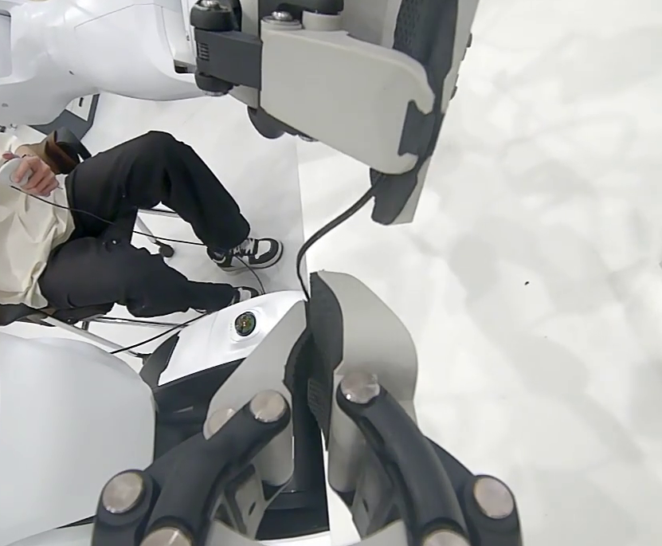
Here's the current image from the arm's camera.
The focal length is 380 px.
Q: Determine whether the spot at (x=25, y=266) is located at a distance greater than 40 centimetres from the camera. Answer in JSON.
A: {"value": true}
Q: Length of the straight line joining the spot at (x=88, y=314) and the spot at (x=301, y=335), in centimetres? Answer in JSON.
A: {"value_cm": 93.5}
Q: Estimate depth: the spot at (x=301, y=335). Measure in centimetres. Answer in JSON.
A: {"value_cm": 10.6}
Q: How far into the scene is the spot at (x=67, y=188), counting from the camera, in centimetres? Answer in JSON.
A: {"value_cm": 90.6}
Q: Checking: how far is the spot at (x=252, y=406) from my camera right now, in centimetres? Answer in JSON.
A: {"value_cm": 8.0}
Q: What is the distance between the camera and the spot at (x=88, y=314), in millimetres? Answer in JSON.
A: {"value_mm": 855}
